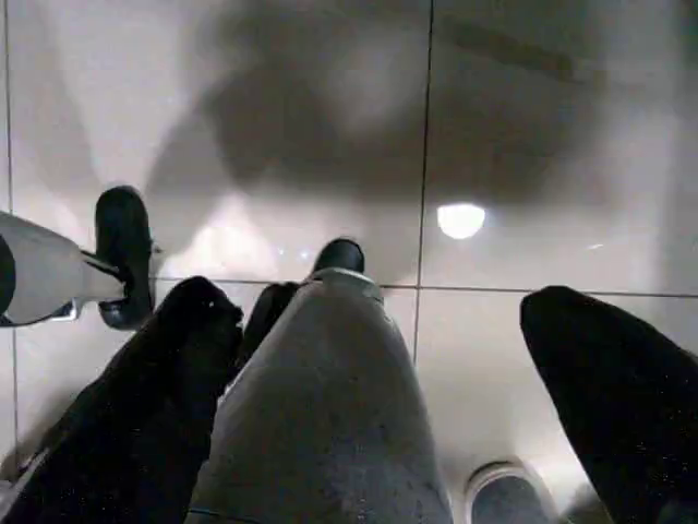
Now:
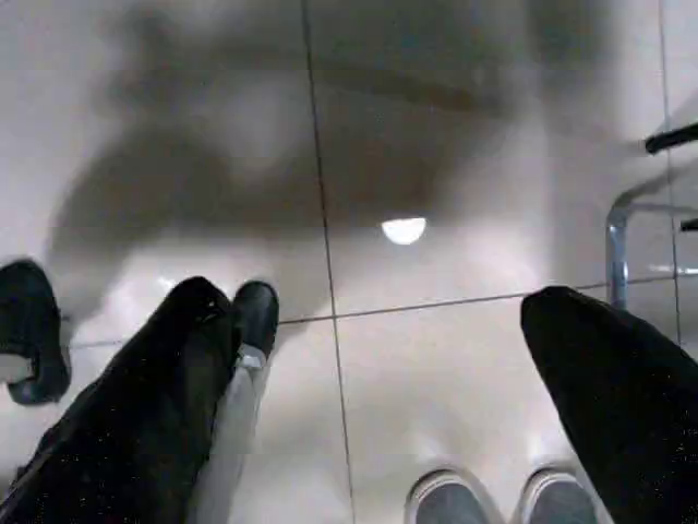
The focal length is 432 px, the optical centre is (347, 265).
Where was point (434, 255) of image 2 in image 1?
[533, 238]
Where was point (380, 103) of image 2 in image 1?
[500, 68]
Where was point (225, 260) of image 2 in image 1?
[317, 214]
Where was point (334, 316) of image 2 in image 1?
[418, 286]
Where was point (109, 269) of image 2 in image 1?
[203, 207]
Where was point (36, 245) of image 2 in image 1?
[137, 174]
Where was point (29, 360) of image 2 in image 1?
[123, 284]
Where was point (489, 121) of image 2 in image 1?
[616, 101]
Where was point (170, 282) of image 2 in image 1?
[260, 229]
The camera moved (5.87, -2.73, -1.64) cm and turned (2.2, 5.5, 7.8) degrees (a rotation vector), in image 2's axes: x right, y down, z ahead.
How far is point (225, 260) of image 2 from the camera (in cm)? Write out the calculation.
Same point in image 1: (317, 214)
Lens distortion: small
With the camera's turn undone = (317, 214) rotated by (-2.2, -5.5, -7.8) degrees = (270, 238)
Disparity in x = 270 - 225 = 45 px
Pixels from centre = 270 - 347 = -77 px
Depth = (focal length · move right - pixels from centre · move ahead) / disparity = (432 · 5.87 - (-77) · (-1.64)) / 45 = (2535.84 - 126.28) / 45 = 2409.56 / 45 = 53.5 cm
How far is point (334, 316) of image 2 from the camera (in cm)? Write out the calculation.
Same point in image 1: (418, 286)
Lens distortion: small
With the camera's turn undone = (418, 286) rotated by (-2.2, -5.5, -7.8) degrees = (379, 295)
Disparity in x = 379 - 334 = 45 px
Pixels from centre = 379 - 347 = 32 px
Depth = (focal length · move right - pixels from centre · move ahead) / disparity = (432 · 5.87 - 32 · (-1.64)) / 45 = (2535.84 - (-52.48)) / 45 = 2588.32 / 45 = 57.5 cm
